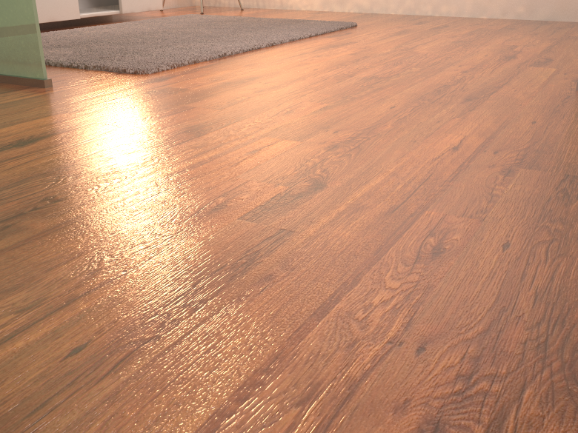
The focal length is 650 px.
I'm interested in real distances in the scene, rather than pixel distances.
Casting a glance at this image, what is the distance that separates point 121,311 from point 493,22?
13.5 feet

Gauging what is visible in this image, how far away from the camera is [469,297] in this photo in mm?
861

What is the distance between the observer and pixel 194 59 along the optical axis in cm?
273

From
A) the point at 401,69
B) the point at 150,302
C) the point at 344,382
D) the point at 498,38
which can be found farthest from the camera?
the point at 498,38

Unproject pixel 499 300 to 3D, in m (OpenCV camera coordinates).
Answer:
(0.28, 0.11, 0.85)

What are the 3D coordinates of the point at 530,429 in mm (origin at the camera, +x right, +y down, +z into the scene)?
(232, 204, 615)

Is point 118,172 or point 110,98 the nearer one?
point 118,172

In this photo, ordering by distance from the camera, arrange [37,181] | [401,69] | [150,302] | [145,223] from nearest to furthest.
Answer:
[150,302]
[145,223]
[37,181]
[401,69]

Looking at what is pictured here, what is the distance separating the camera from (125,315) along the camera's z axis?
2.67 feet

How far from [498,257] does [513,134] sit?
0.78 metres

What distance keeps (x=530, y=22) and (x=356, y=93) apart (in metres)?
2.75

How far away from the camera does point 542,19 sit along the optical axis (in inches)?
177

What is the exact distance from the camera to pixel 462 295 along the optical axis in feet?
2.84

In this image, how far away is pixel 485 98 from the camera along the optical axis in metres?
2.08

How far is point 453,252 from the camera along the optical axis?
996 millimetres

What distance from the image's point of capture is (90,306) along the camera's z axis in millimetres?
836

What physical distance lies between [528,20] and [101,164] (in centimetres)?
390

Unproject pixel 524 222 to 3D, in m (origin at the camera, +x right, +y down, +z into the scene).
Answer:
(0.40, 0.01, 1.11)

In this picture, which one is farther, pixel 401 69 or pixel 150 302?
pixel 401 69

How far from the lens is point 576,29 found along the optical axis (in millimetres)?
3994

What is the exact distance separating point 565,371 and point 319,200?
0.59 meters

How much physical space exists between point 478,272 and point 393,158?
0.58m

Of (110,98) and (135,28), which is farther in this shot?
(135,28)
